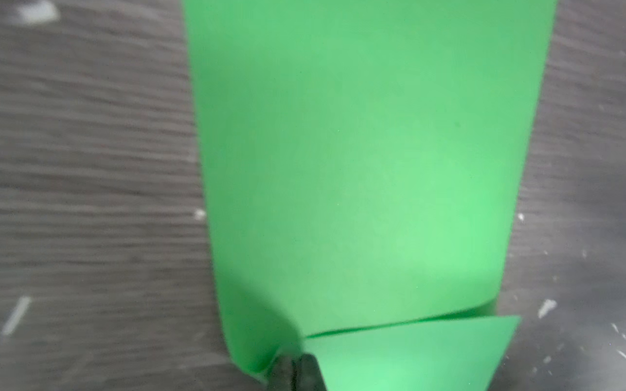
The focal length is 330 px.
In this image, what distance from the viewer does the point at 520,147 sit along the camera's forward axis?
0.379 feet

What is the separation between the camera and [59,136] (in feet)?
0.201

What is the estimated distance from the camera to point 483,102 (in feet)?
0.337

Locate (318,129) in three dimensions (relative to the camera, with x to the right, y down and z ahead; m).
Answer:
(0.001, -0.016, 0.083)

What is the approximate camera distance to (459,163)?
10.5 centimetres

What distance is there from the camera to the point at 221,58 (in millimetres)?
70

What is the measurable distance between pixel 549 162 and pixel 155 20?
0.439 ft

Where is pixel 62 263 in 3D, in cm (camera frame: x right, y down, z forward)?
(-5.4, 1.4, 6.7)

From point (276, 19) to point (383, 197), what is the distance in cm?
5.3

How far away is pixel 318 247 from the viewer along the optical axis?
0.301ft

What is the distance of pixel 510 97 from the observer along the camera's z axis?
4.23 inches

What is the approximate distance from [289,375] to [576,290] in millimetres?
141

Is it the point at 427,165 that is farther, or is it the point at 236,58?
the point at 427,165

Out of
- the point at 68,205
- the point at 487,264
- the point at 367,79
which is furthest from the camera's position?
the point at 487,264

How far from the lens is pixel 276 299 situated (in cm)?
9.0

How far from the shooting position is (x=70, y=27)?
0.058m

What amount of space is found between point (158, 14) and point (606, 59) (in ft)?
0.492

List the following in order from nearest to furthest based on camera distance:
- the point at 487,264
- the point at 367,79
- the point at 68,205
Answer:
the point at 68,205
the point at 367,79
the point at 487,264

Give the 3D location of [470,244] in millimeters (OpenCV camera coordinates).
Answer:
(53, 15, 116)

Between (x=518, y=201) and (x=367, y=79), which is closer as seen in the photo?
(x=367, y=79)

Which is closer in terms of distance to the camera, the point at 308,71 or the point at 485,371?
the point at 308,71

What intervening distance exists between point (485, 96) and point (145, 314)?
111mm

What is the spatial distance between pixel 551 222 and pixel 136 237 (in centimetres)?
14.6
